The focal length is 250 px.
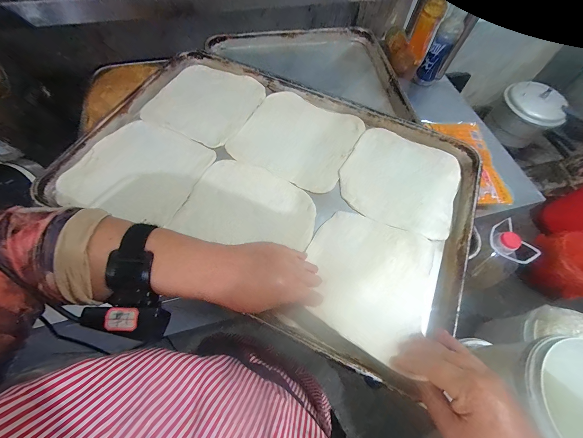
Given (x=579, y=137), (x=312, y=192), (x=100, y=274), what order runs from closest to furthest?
(x=100, y=274) → (x=312, y=192) → (x=579, y=137)

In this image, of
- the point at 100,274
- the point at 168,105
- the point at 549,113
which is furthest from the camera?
the point at 549,113

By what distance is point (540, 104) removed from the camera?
1178 millimetres

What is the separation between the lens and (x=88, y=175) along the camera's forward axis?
403mm

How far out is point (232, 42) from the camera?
0.61 metres

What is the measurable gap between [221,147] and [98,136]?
0.661 ft

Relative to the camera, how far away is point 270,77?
1.632 ft

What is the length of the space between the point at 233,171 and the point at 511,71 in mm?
1774

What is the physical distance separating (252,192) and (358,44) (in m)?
0.53

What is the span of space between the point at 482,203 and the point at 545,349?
0.38 m

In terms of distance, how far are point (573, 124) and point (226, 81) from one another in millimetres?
1861

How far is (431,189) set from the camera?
0.42 metres

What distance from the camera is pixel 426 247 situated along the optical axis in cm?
37.0

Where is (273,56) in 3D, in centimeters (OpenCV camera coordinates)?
(-4.5, -41.3, 64.7)

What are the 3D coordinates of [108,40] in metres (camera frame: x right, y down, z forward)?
(-0.435, -0.423, 0.605)

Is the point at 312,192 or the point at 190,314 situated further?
the point at 190,314

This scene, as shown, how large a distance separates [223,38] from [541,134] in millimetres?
1586

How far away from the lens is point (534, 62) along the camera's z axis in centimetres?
136.6

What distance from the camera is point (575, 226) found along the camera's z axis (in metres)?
1.38

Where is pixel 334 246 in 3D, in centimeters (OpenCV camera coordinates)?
(6.2, 4.0, 36.8)

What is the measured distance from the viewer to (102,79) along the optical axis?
0.56 metres

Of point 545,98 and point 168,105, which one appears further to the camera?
point 545,98

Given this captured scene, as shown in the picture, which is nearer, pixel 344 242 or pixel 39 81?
pixel 344 242
